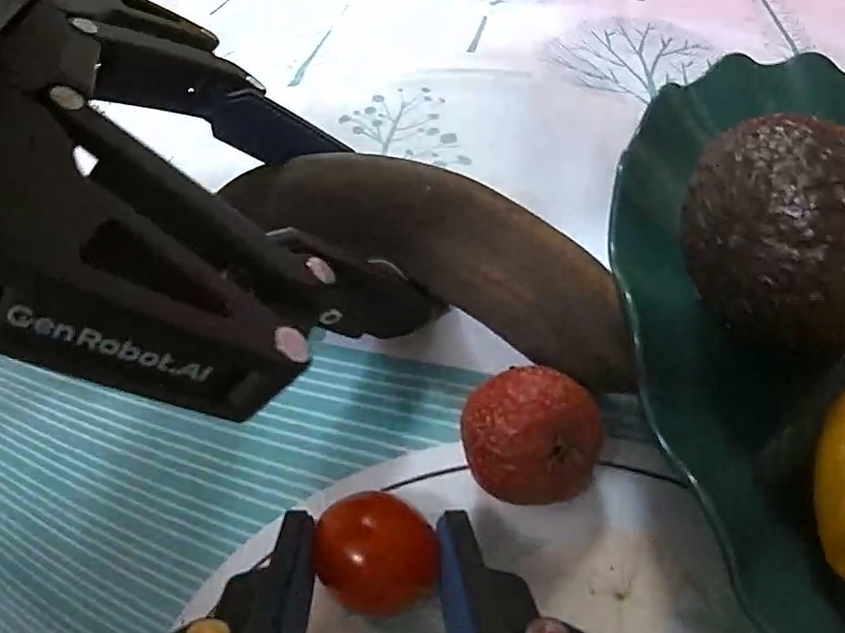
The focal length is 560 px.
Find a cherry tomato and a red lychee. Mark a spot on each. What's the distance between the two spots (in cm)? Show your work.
Cherry tomato: pixel (377, 552), depth ≈ 11.0 cm
Red lychee: pixel (533, 434), depth ≈ 10.9 cm
Gap across the image ≈ 4.0 cm
Depth gap = 11.0 − 10.9 = 0.1 cm
Distance = √(gap across the image² + depth gap²) = √(4.0² + 0.1²) = 4.0 cm
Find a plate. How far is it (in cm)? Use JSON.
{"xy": [663, 408], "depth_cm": 10.6}
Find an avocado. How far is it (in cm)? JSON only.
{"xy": [794, 228], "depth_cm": 8.7}
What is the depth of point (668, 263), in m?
0.13
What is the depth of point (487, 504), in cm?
13.1
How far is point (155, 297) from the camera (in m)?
0.08
